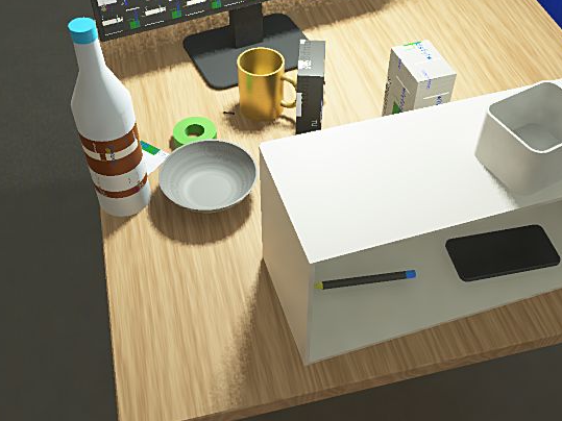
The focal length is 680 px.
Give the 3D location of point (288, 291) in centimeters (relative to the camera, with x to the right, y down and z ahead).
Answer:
(0.9, 9.9, 83.9)

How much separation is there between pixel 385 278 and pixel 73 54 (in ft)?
5.59

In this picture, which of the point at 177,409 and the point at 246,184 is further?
the point at 246,184

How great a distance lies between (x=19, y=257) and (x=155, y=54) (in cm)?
74.5

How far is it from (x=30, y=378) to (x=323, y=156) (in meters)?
1.03

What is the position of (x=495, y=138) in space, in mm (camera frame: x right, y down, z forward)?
(238, -80, 747)

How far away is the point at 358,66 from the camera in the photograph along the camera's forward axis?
1.25 meters

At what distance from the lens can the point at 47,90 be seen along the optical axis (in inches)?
85.20

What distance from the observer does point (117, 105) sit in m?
0.88

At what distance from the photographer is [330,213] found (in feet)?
2.42

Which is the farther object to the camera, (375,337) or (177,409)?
(375,337)

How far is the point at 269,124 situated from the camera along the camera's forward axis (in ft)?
3.76

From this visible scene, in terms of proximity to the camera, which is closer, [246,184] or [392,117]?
[392,117]

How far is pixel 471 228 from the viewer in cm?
98.9

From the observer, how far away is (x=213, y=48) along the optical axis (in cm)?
126.8

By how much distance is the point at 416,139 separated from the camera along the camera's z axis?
81.3 cm

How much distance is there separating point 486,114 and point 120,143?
0.47 m
